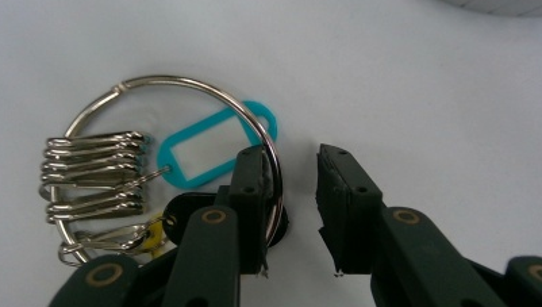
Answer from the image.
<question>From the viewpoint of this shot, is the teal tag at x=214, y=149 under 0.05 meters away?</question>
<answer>no</answer>
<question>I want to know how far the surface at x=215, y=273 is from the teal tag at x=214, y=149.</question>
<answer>The vector from the surface at x=215, y=273 to the teal tag at x=214, y=149 has a length of 0.067 meters.</answer>
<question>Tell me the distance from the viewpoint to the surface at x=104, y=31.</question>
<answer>The depth of the surface at x=104, y=31 is 0.108 meters.</answer>
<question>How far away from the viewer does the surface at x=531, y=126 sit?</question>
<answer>Seen from the camera, the surface at x=531, y=126 lies at a depth of 0.113 meters.</answer>
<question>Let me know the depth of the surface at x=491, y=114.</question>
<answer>The camera sees the surface at x=491, y=114 at a depth of 0.112 meters.</answer>
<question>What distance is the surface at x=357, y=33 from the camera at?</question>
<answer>The z-distance from the camera to the surface at x=357, y=33 is 0.108 meters.</answer>
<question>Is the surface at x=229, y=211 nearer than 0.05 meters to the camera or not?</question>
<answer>no</answer>
